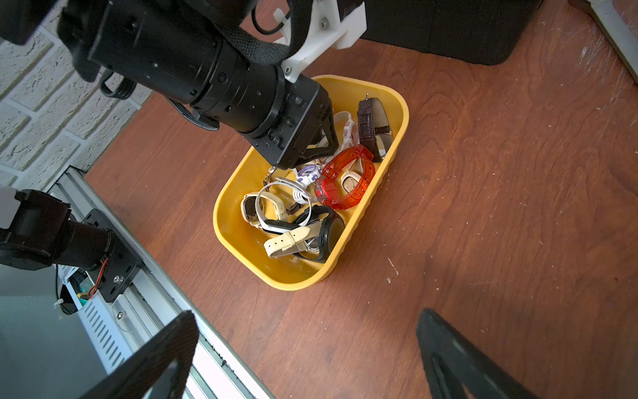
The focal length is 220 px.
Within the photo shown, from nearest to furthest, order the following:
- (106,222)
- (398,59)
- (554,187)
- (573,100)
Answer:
(554,187), (573,100), (398,59), (106,222)

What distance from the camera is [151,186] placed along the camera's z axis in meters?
0.423

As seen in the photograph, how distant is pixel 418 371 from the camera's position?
0.686ft

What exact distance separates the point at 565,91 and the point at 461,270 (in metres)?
0.244

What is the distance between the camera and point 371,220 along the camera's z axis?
275mm

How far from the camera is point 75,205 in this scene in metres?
0.473

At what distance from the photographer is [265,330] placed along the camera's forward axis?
0.868 ft

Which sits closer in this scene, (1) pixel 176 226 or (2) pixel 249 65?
(2) pixel 249 65

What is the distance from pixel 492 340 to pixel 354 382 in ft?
0.436

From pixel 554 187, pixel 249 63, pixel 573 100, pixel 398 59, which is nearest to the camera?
pixel 249 63

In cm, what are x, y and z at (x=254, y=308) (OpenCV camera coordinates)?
(-6.9, 12.9, 27.9)

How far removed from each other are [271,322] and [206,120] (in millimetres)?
217

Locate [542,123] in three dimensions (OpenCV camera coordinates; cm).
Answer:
(27.3, -8.0, 26.1)

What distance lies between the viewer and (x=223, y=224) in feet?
0.891

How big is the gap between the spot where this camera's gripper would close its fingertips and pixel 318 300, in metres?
0.175

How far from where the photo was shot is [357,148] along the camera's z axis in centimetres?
26.9

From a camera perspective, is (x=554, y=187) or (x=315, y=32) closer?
(x=315, y=32)

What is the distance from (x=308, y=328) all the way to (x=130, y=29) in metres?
0.274

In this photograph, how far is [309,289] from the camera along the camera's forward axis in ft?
0.875

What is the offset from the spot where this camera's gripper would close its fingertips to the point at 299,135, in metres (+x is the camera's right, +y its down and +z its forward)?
(-0.010, -0.101, 0.104)

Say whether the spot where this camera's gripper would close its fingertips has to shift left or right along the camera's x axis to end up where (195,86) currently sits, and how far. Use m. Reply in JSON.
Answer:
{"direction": "left", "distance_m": 0.076}

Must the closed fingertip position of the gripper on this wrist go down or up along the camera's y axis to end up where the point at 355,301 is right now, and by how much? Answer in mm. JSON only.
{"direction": "down", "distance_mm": 57}

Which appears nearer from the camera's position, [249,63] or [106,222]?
[249,63]

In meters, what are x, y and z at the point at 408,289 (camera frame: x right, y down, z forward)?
(0.104, 0.092, 0.237)

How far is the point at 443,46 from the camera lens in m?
0.319

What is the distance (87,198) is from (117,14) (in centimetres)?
52.4

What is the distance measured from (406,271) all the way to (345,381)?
0.121 metres
